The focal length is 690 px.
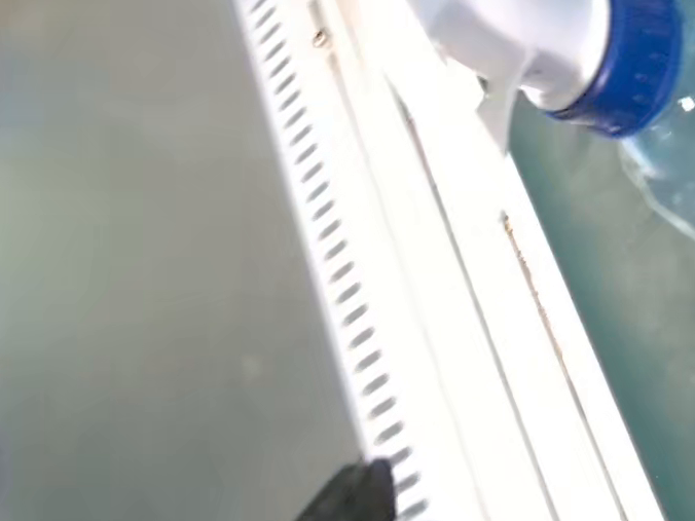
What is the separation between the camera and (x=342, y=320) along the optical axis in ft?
1.258

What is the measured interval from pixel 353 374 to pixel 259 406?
73 millimetres

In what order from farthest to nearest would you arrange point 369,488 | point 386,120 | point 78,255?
point 78,255 > point 386,120 > point 369,488

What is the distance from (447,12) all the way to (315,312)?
306 mm

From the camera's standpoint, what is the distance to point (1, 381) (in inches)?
25.08

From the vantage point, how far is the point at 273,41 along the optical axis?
0.433 m

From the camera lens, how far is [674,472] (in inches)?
10.14

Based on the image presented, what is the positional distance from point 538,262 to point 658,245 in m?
0.057

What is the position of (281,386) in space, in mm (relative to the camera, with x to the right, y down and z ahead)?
(-29, 60, 418)

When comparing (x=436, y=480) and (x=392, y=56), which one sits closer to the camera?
(x=392, y=56)

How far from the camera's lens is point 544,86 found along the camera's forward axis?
10.6 centimetres

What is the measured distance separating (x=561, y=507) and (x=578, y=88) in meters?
0.227

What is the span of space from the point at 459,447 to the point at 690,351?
0.384 ft

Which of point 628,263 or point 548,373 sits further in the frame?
point 548,373

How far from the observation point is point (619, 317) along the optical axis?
27.3 centimetres

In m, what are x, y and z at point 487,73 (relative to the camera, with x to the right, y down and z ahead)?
(0.021, -0.027, 0.105)

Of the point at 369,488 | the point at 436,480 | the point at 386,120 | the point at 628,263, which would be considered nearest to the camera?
the point at 369,488

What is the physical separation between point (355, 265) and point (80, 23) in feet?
1.139

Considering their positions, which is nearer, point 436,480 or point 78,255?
point 436,480

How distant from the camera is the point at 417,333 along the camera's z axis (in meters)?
0.347

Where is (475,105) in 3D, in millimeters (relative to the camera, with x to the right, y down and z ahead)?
(20, -23, 110)

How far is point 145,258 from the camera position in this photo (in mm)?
519

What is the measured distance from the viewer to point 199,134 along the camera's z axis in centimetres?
48.3
